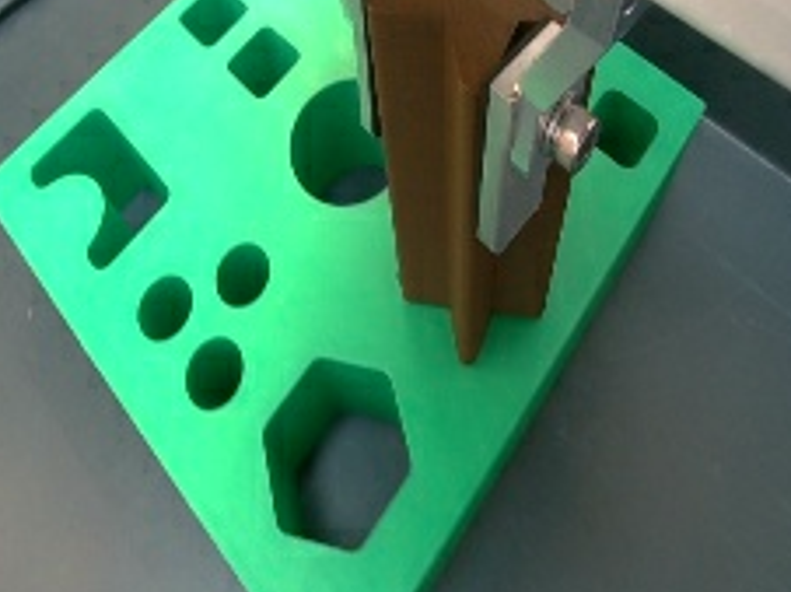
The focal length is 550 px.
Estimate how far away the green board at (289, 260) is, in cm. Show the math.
True size ~ 23.7 cm
Edges: (58, 115), (532, 412)
Apparent size = sqrt((532 - 58)**2 + (412 - 115)**2) = 559 px
Distance from the camera = focal length * true size / apparent size = 550 * 23.7 / 559 = 23.3 cm
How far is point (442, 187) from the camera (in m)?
0.157
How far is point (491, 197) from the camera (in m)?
0.129
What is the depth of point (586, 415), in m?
0.241
